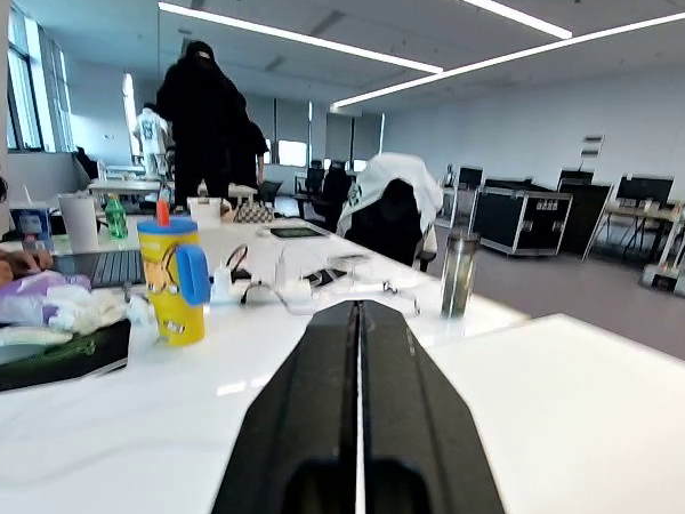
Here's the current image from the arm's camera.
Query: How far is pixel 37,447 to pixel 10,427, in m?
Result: 0.06
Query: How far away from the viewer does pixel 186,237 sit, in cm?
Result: 54
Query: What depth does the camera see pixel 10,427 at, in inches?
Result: 15
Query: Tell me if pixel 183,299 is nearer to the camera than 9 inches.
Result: nope
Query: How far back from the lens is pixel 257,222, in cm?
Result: 178
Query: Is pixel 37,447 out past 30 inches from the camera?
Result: nope
